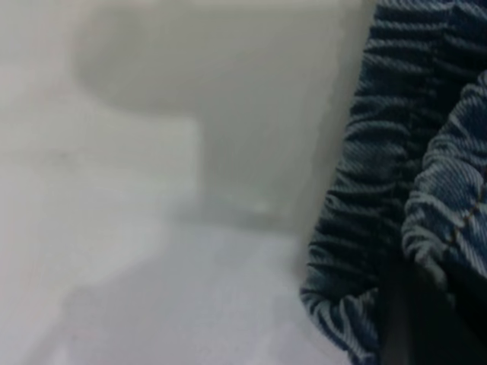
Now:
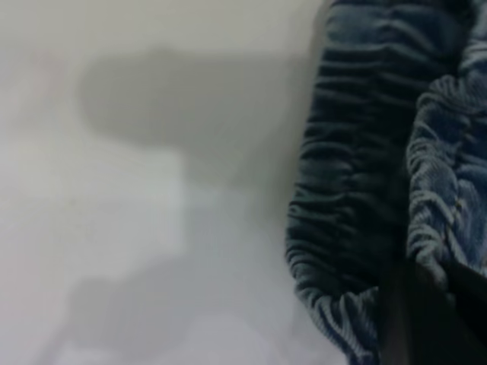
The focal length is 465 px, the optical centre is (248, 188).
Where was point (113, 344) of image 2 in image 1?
[109, 323]
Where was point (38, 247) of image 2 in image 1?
[21, 210]
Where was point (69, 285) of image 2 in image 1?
[58, 255]
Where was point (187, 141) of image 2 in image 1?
[200, 89]
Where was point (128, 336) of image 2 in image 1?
[126, 315]
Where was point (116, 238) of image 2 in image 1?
[113, 202]
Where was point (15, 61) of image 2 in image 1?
out of view
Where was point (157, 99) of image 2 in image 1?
[165, 36]
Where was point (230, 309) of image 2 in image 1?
[243, 289]
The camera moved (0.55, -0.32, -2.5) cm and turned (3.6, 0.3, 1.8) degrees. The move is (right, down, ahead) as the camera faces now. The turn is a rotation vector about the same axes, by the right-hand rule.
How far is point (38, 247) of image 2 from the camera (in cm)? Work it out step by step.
Match in image 1: (21, 210)
Lens distortion: small
Corrected for the turn = (21, 210) rotated by (-3.6, -0.3, -1.8) degrees = (18, 247)
Parallax in x = 18 - 38 = -20 px
Pixels from centre = 18 - 248 = -230 px
Depth = (focal length × move right - pixels from centre × move ahead) / parallax = (465 × 0.55 - (-230) × (-2.5)) / (-20) = (255.75 - 575) / (-20) = -319.25 / (-20) = 16.0 cm
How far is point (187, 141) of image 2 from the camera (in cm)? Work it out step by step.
Match in image 1: (200, 89)
Lens distortion: small
Corrected for the turn = (200, 89) rotated by (-3.6, -0.3, -1.8) degrees = (195, 121)
Parallax in y = 121 - 141 = -20 px
Pixels from centre = 121 - 188 = -67 px
Depth = (focal length × move down - pixels from centre × move ahead) / parallax = (465 × (-0.32) - (-67) × (-2.5)) / (-20) = (-148.8 - 167.5) / (-20) = -316.3 / (-20) = 15.8 cm
